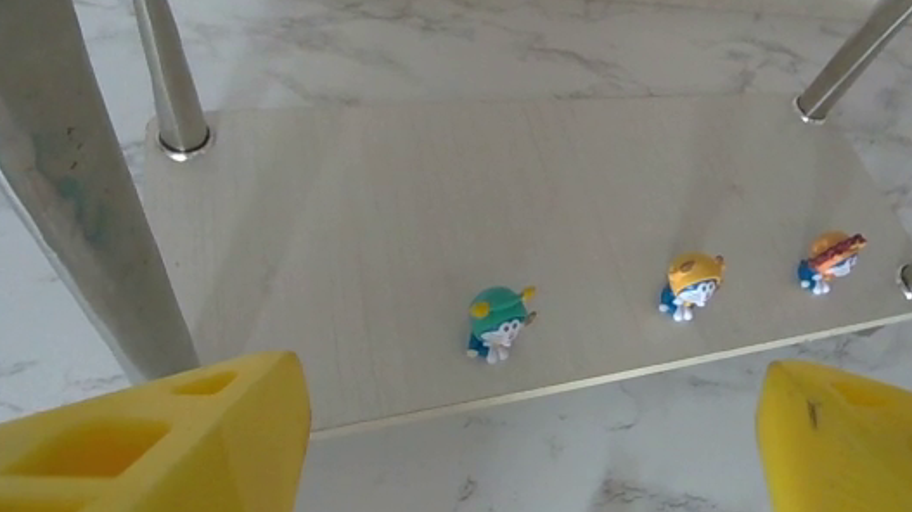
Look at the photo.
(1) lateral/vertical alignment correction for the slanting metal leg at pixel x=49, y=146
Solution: 10.1 centimetres left, then 1.1 centimetres up
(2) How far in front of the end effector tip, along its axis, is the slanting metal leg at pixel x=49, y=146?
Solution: 5.4 centimetres
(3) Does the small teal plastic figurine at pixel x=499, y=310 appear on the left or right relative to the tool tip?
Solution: Left
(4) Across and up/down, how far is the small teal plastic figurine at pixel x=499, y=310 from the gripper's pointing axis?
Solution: 1.9 centimetres left, then 14.4 centimetres down
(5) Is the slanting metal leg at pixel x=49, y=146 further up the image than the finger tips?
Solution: Yes
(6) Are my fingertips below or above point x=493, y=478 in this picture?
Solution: Above
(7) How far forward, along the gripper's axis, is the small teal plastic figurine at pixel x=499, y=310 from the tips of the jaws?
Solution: 18.7 centimetres
